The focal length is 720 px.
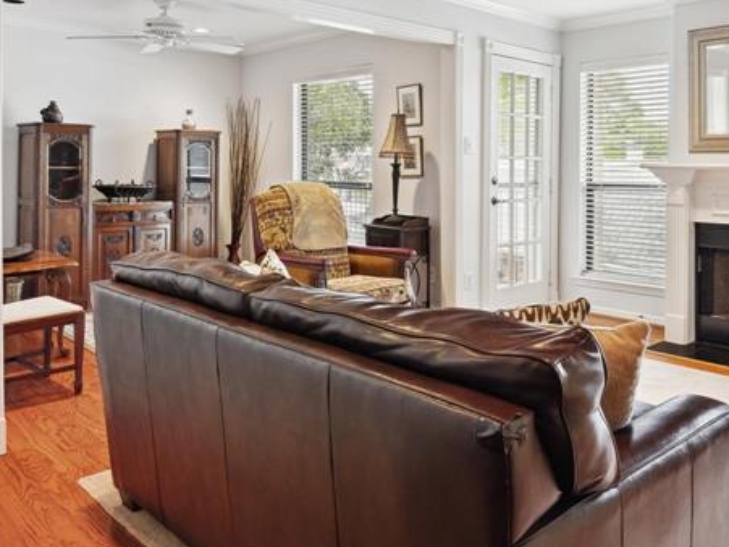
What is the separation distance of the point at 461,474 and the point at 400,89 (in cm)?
489

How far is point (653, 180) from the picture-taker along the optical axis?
5443 millimetres

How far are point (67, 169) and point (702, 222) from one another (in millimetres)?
5027

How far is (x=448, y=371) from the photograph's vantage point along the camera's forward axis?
141 centimetres

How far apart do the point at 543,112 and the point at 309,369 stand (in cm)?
475

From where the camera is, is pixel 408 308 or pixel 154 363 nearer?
pixel 408 308

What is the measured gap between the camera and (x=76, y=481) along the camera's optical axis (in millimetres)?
3033

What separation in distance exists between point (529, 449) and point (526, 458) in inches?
0.7

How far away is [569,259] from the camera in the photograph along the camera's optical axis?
608 centimetres

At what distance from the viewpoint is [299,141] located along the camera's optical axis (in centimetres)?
715

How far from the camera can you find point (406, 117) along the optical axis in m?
5.64

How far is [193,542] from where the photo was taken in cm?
235

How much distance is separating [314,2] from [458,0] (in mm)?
1312

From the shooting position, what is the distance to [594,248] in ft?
19.6

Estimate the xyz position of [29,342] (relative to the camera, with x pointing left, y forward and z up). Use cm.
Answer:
(214, 496, -41)

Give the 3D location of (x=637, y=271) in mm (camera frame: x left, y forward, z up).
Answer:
(-2232, 5711, 35)

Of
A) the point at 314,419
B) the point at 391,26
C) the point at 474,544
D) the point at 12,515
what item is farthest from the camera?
the point at 391,26

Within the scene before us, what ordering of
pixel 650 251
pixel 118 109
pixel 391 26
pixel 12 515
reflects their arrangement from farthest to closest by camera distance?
pixel 118 109 → pixel 650 251 → pixel 391 26 → pixel 12 515

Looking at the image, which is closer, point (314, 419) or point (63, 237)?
point (314, 419)

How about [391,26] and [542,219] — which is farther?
[542,219]

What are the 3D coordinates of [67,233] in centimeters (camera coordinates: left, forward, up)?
(243, 620, 37)

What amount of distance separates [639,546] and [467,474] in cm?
51

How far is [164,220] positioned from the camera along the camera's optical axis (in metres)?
6.73
